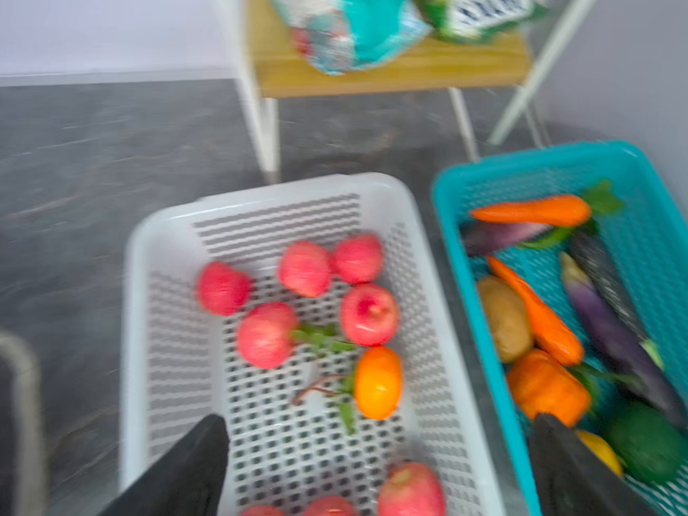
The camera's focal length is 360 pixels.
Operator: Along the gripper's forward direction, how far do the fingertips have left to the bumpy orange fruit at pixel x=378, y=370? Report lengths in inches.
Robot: 7.2
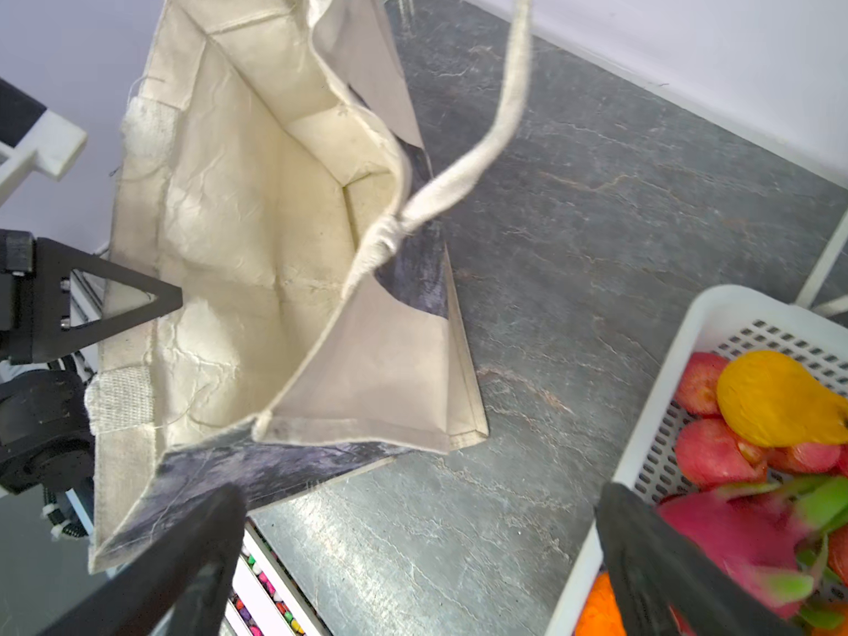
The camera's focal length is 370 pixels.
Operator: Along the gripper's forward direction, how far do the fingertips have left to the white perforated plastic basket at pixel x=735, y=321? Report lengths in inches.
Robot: 8.3
